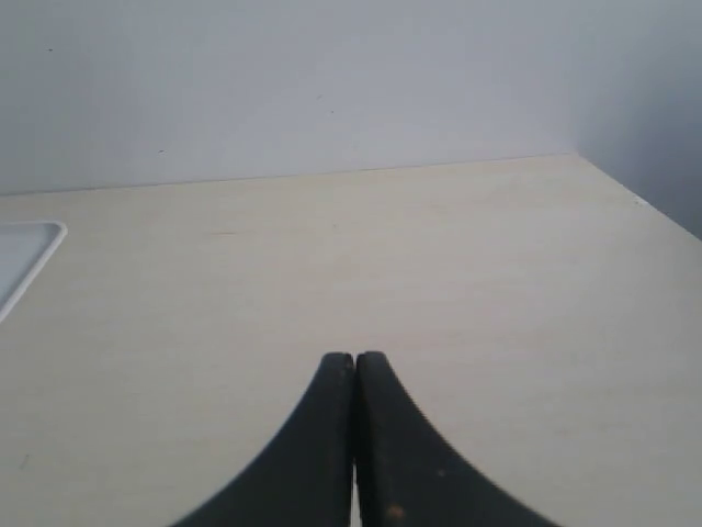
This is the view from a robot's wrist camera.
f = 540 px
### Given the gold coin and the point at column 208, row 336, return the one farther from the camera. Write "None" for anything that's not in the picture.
None

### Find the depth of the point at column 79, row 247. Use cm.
53.8 centimeters

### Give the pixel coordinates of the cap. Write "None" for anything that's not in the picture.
None

